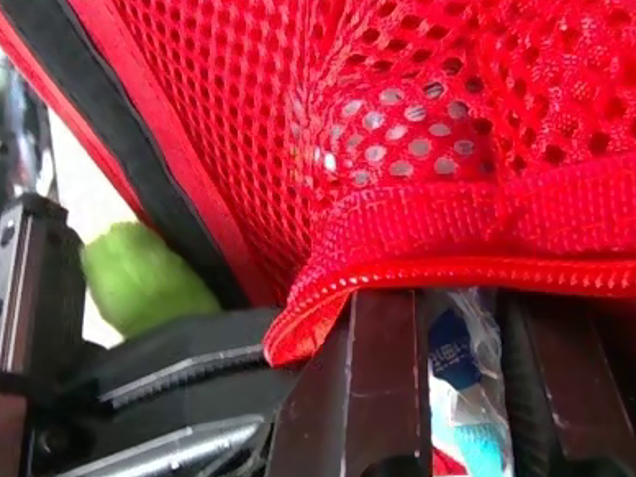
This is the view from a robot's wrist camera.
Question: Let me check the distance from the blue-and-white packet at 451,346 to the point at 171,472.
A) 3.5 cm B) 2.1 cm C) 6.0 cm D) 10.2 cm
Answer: C) 6.0 cm

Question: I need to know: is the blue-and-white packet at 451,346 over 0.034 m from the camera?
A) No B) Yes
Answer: B) Yes

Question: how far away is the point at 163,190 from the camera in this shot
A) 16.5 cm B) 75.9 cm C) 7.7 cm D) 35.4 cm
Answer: A) 16.5 cm

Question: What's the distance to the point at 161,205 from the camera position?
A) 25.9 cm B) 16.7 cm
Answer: B) 16.7 cm

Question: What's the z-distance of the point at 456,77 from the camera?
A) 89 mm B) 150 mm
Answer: A) 89 mm

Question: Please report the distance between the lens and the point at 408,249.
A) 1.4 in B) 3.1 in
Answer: B) 3.1 in

